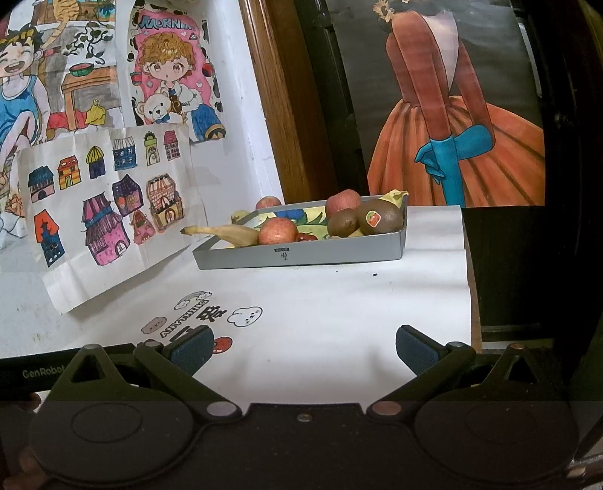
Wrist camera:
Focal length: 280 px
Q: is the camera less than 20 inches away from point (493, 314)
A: No
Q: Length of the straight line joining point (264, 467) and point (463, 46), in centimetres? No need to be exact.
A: 95 centimetres
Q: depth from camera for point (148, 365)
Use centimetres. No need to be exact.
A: 7 centimetres
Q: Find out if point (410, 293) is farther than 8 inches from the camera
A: Yes
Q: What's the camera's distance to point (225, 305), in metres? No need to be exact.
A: 0.35 metres
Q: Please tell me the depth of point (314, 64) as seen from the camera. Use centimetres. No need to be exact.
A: 73 centimetres
